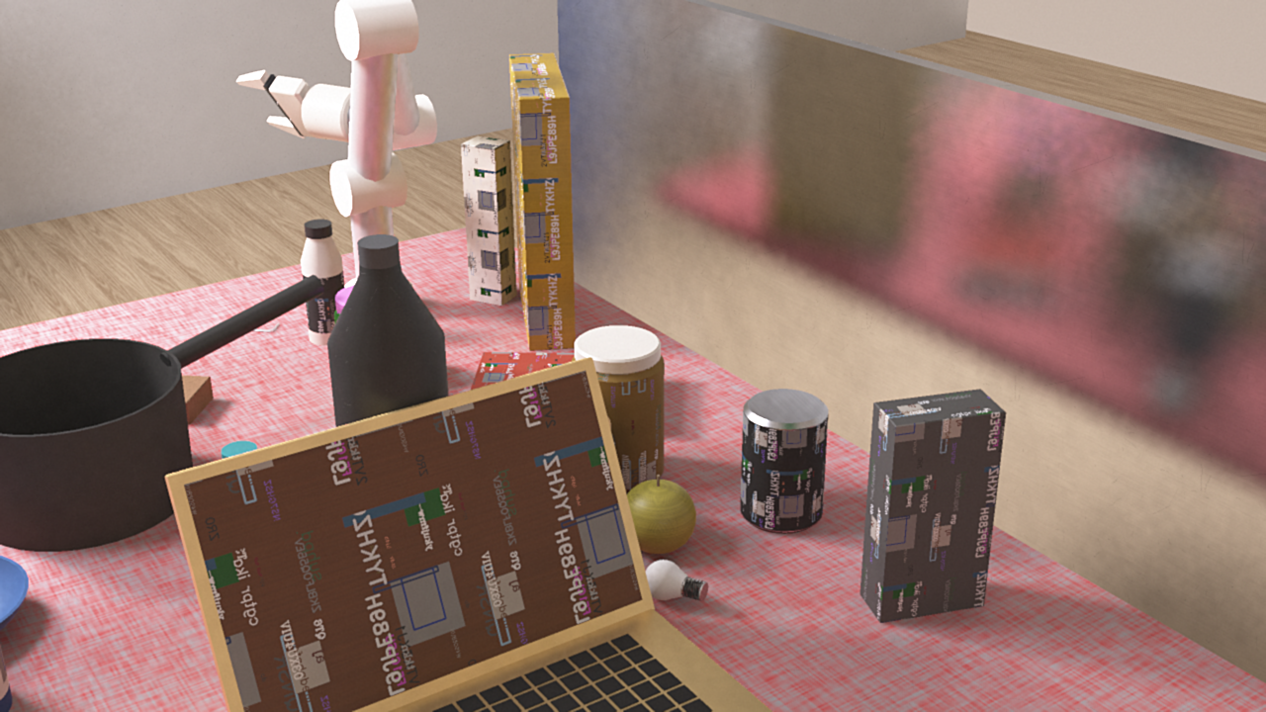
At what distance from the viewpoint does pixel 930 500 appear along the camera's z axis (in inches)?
44.12

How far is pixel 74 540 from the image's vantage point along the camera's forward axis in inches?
49.60

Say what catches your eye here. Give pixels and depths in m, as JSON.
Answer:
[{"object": "can", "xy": [783, 460], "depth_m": 1.246}, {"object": "box", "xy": [489, 220], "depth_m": 1.708}]

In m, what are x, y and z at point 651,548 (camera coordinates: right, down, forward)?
(0.015, 0.163, 1.231)

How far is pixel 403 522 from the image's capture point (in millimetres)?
1060

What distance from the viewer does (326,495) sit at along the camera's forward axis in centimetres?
103.3

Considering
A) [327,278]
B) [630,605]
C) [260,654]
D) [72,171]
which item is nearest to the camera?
[260,654]

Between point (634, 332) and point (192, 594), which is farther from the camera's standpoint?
point (634, 332)

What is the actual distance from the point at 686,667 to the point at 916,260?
590 millimetres

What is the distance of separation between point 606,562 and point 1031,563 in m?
0.37

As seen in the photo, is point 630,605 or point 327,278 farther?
point 327,278

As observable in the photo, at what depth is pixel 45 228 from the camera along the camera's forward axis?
4333 mm

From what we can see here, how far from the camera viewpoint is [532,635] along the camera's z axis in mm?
1106

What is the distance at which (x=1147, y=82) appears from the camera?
580.6cm

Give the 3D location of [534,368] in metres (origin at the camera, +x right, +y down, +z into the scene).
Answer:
(-0.103, 0.013, 1.521)

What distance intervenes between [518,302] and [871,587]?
28.51 inches

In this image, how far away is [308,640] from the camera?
1.02 meters

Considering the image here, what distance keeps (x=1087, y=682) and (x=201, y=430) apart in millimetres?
877
